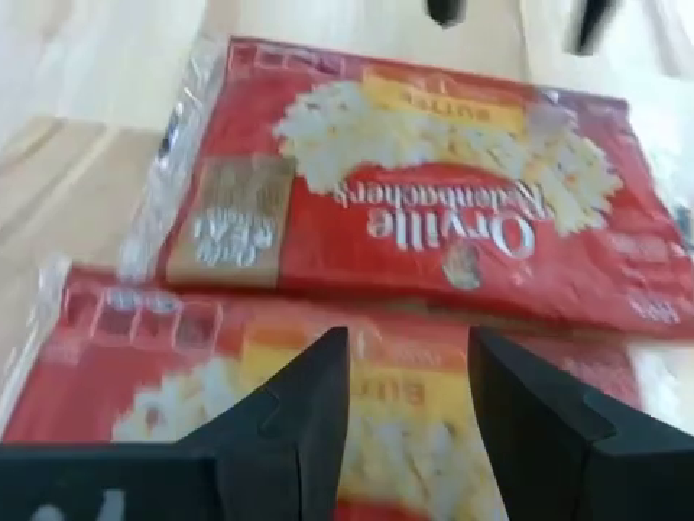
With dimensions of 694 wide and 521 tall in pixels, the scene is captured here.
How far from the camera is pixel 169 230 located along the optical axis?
0.139 m

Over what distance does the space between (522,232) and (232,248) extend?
88mm

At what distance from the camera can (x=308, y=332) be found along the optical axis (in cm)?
12.7

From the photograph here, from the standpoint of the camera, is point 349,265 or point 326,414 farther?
point 349,265

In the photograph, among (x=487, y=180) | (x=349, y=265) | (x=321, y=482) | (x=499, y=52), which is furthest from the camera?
(x=499, y=52)

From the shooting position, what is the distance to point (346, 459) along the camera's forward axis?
112 mm

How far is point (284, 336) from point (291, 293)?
12 mm

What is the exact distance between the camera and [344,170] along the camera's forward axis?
0.149m

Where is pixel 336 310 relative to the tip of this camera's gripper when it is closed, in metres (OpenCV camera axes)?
(-0.019, -0.005, 0.022)

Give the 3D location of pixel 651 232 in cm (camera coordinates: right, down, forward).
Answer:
(10.2, -0.9, 15.1)

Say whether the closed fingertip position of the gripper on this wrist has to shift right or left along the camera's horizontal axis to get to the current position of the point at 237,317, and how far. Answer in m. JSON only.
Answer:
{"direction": "left", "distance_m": 0.045}

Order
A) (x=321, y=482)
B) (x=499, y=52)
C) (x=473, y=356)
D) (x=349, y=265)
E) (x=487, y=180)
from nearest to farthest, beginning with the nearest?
(x=321, y=482)
(x=473, y=356)
(x=349, y=265)
(x=487, y=180)
(x=499, y=52)

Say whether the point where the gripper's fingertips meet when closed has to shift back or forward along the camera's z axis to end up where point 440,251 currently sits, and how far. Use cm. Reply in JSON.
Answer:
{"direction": "forward", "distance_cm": 3.0}

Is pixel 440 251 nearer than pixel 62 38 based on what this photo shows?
Yes

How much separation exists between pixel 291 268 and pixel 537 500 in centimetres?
8.3

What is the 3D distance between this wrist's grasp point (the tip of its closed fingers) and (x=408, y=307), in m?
0.026

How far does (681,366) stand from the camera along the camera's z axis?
0.488ft

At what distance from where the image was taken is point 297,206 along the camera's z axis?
0.141 meters

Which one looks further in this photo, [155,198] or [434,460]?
[155,198]

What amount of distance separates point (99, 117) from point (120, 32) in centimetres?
4.2

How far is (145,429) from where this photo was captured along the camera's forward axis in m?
0.112

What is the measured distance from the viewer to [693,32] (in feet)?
0.778

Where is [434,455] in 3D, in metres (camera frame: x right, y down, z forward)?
(0.022, 0.048, 0.115)

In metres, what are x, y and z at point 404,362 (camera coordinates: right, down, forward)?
(0.015, 0.027, 0.125)

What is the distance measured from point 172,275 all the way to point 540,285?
10.5 centimetres

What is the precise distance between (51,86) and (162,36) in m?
0.043

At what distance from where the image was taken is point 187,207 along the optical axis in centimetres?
13.9
